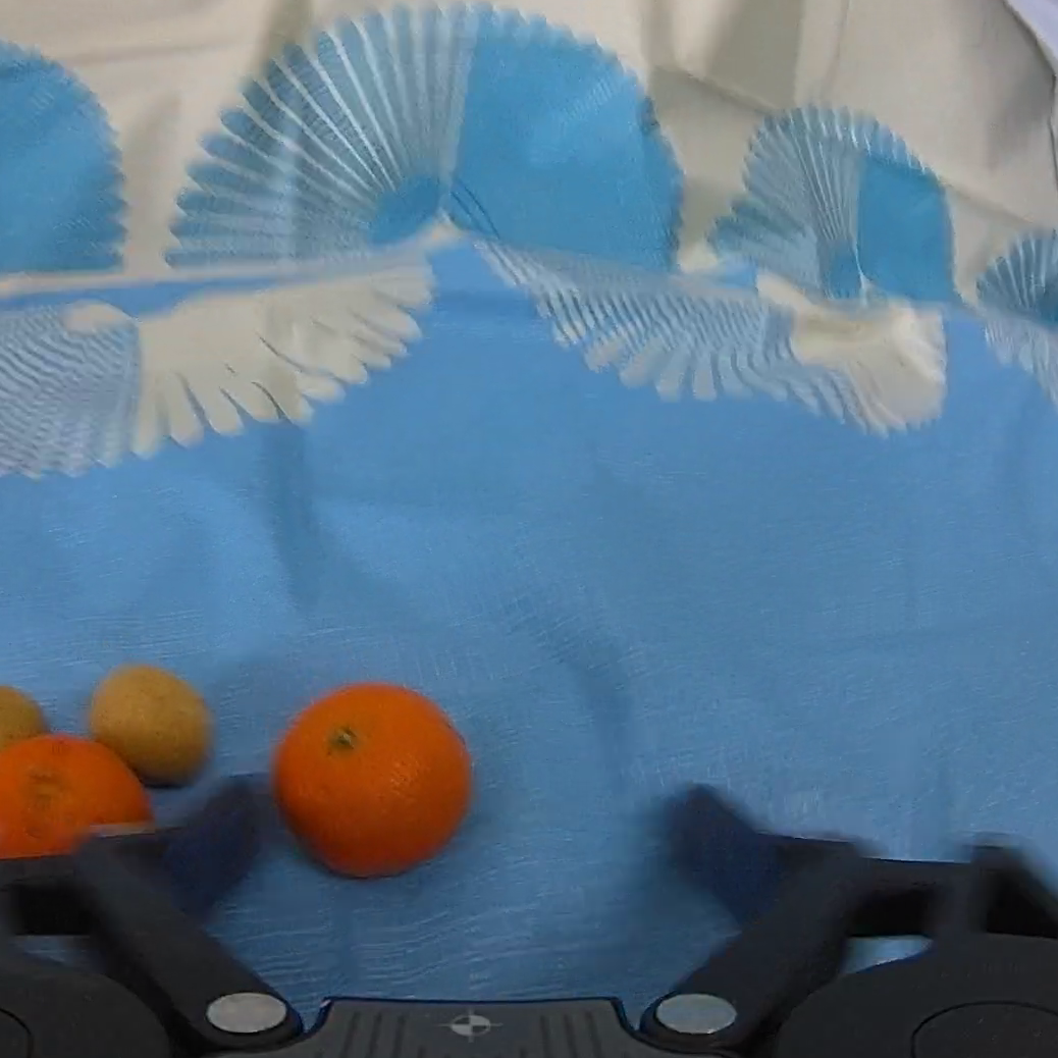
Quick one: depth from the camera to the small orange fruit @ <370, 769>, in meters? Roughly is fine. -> 0.13 m
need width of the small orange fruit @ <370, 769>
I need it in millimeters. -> 35 mm
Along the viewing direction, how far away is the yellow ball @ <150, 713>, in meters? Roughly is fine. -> 0.15 m
